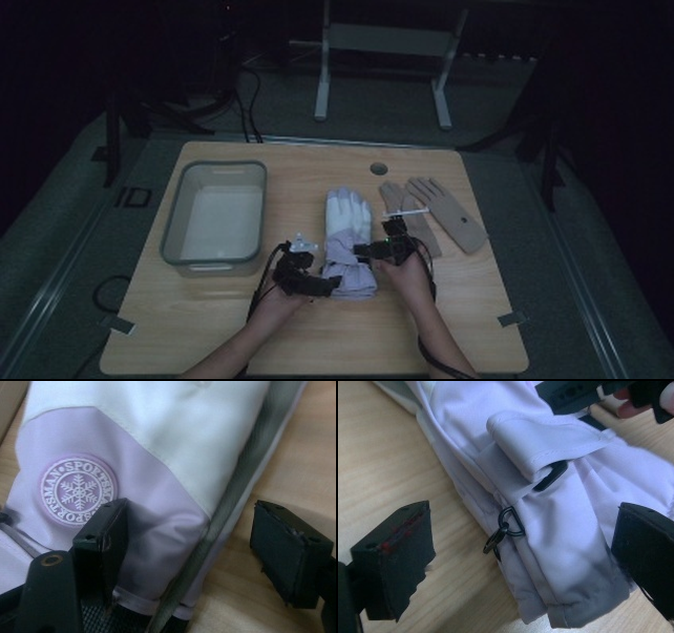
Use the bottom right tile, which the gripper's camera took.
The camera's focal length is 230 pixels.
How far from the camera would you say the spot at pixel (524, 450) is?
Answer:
Around 0.090m.
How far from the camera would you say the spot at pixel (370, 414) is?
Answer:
Around 0.149m.
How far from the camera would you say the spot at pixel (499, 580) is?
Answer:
Around 0.125m.
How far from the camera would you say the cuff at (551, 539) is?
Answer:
Around 0.092m.
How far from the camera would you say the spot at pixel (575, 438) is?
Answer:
Around 0.108m.
